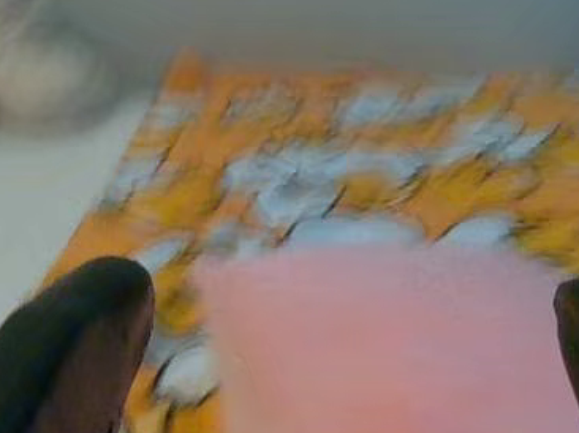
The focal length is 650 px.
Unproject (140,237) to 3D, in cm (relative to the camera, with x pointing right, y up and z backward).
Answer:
(-15.1, -2.2, -65.6)

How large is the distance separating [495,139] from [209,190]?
0.38 metres

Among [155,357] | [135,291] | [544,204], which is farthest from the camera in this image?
[544,204]

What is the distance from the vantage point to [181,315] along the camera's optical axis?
52.4cm

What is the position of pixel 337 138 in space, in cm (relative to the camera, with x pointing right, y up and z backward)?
(6.6, 10.6, -88.7)

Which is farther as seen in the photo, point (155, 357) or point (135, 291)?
point (155, 357)

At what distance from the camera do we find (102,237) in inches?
26.08

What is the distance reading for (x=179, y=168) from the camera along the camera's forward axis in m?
0.82

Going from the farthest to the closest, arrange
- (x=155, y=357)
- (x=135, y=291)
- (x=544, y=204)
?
(x=544, y=204) > (x=155, y=357) > (x=135, y=291)

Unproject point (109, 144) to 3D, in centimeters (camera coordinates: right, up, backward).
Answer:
(-26.1, 10.4, -94.5)

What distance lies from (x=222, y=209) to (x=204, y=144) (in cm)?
21.6

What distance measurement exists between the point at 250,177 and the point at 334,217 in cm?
14.8

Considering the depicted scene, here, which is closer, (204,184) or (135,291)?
(135,291)

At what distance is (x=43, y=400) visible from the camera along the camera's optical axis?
0.211 ft

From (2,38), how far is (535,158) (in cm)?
81.3

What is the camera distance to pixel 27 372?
0.216 feet

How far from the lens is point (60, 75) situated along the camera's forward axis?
1.01 m

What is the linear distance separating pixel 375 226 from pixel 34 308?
0.58 m

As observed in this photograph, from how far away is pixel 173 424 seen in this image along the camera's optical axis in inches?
16.11

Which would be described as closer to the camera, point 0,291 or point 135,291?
point 135,291

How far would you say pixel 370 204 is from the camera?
0.69 m

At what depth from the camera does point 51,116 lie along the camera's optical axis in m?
1.02
